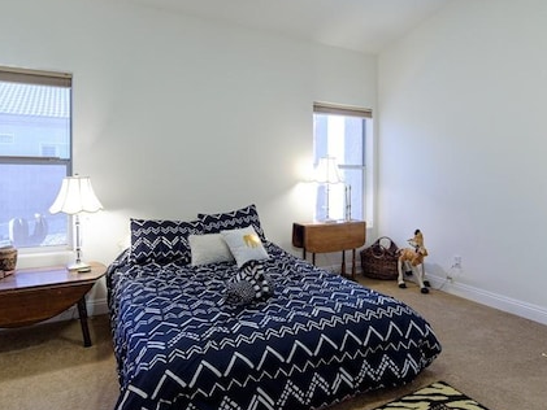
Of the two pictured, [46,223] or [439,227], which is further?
[439,227]

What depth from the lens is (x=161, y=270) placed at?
2876 millimetres

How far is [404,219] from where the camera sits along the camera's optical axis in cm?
437

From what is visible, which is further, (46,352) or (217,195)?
(217,195)

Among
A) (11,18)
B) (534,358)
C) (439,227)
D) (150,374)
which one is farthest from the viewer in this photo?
(439,227)

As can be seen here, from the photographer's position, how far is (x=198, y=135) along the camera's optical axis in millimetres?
3681

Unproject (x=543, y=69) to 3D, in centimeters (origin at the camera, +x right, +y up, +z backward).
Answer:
(224, 112, -284)

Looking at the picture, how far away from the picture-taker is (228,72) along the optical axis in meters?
3.76

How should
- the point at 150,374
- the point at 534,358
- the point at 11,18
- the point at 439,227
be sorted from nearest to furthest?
the point at 150,374
the point at 534,358
the point at 11,18
the point at 439,227

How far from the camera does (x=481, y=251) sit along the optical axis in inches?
137

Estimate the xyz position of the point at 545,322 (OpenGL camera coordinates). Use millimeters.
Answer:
(2229, -958, -2946)

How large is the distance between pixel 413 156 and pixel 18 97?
3840 millimetres

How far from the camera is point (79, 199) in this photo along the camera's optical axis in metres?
2.98

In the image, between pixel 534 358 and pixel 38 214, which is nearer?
pixel 534 358

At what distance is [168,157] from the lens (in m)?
3.58

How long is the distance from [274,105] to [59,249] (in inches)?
96.0

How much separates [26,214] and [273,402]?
2586 mm

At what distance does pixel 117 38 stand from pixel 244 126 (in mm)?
1391

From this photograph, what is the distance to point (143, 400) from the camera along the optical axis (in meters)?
1.59

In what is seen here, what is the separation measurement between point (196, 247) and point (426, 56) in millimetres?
3150

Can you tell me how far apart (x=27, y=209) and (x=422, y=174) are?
3812mm

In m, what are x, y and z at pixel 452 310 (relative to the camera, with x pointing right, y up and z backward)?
(1.63, -0.95, -3.32)

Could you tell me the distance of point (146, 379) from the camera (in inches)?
63.3
